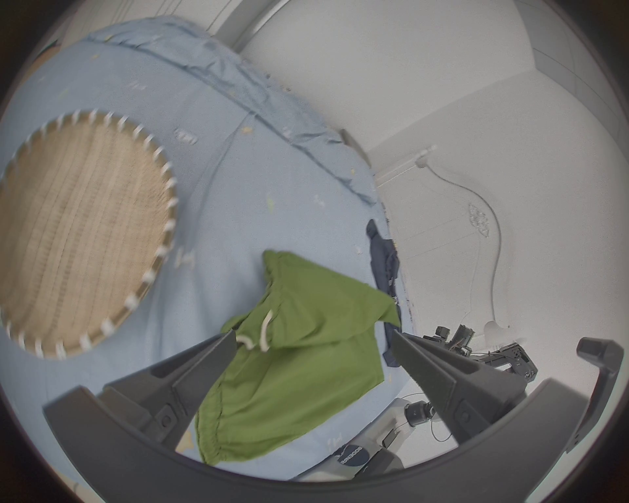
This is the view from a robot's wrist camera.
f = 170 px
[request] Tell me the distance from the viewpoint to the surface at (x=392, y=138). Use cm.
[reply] 145.1 centimetres.
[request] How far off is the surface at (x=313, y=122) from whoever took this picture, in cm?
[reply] 62.4 centimetres.
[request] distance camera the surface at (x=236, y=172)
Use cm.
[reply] 31.9 centimetres.
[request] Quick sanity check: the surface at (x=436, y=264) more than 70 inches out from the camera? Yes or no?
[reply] No.
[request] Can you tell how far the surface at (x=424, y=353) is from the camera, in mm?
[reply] 62 millimetres.
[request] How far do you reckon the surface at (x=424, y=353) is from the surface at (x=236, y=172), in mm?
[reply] 396 millimetres.
